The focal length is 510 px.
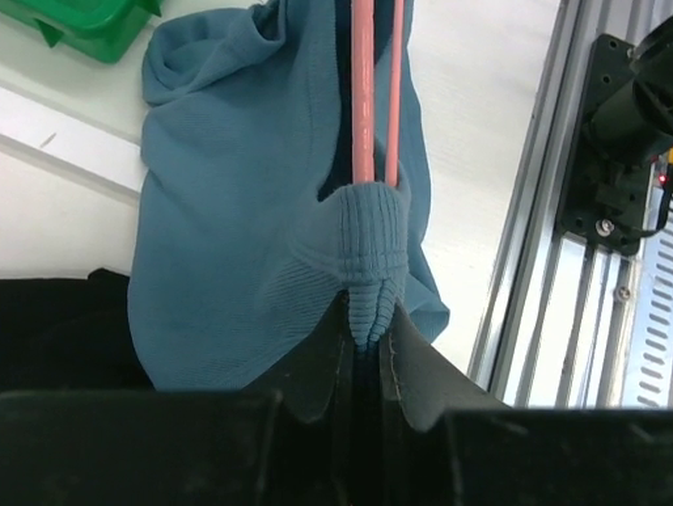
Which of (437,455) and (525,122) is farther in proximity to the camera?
(525,122)

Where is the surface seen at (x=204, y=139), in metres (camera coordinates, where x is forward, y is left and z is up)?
(0.314, 0.080, 0.069)

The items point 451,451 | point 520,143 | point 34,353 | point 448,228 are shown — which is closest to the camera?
point 451,451

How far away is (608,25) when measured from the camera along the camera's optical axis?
0.453 m

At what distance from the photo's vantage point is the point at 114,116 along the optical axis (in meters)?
0.355

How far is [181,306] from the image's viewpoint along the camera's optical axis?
0.950 feet

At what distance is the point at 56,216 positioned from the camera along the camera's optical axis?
0.333 meters

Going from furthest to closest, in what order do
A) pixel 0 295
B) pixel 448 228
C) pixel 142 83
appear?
pixel 448 228
pixel 142 83
pixel 0 295

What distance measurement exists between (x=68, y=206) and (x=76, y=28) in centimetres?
10.9

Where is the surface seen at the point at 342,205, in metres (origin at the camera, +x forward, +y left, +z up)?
(0.111, -0.001, 0.010)

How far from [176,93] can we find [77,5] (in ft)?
0.390

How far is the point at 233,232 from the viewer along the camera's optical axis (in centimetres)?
30.1

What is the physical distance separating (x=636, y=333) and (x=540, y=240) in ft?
0.336

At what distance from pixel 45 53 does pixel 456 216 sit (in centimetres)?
31.3

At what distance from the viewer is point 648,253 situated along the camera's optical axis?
0.397 meters

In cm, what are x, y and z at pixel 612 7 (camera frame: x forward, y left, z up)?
(46.0, -26.1, 23.3)

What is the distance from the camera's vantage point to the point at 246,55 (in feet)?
0.982

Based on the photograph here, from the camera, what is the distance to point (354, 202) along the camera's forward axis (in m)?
0.109

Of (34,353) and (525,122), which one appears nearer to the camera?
(34,353)

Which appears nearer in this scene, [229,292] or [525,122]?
[229,292]

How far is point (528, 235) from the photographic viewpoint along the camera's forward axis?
15.56 inches

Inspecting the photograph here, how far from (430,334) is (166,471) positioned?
0.311 metres

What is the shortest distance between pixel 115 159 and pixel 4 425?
1.068ft
